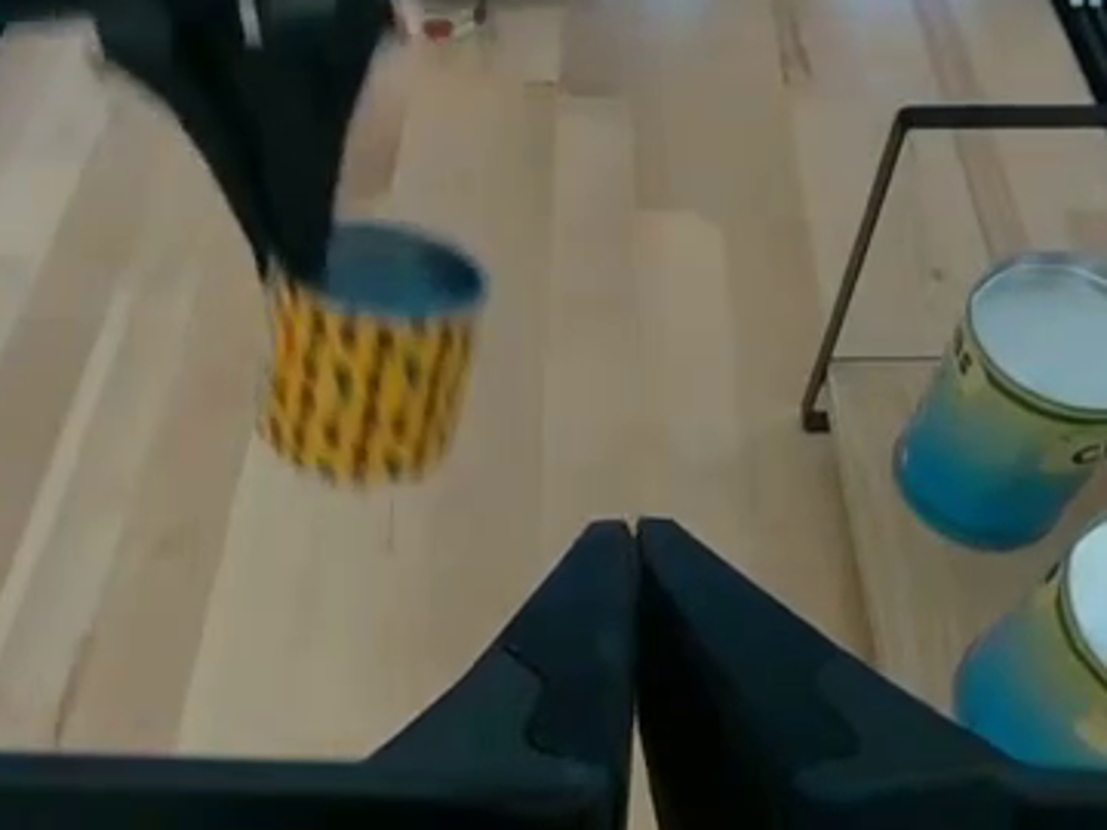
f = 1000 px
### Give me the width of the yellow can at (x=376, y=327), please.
5.6 cm.

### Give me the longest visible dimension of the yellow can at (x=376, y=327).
8.2 cm.

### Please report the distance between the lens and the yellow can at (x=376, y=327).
27.5 cm.

